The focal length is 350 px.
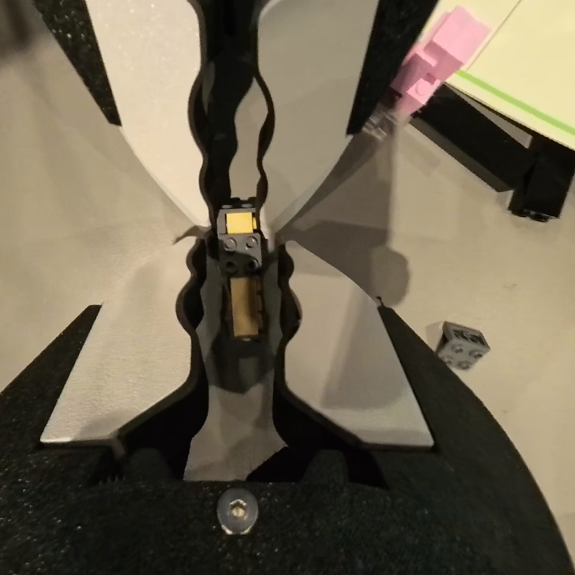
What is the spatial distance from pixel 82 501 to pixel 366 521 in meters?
0.040

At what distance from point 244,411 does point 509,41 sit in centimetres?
18.8

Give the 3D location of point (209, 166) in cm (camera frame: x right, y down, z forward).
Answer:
(-2.8, -4.2, 11.6)

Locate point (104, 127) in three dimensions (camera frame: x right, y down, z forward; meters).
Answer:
(-0.079, -0.069, 0.136)

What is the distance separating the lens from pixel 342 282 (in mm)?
106

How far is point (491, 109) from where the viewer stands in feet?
0.510

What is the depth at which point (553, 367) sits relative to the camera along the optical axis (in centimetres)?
17.4

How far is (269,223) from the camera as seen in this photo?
129 mm

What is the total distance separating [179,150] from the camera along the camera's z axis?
0.102 m

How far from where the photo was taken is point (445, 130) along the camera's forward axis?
14.5 cm

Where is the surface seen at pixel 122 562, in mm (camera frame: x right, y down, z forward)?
(-21, 35, 44)

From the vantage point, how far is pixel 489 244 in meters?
0.162

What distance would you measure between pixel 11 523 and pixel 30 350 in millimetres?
123

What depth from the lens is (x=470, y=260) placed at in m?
0.163

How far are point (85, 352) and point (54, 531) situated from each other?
3.7cm

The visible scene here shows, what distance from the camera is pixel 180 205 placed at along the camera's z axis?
12.4cm
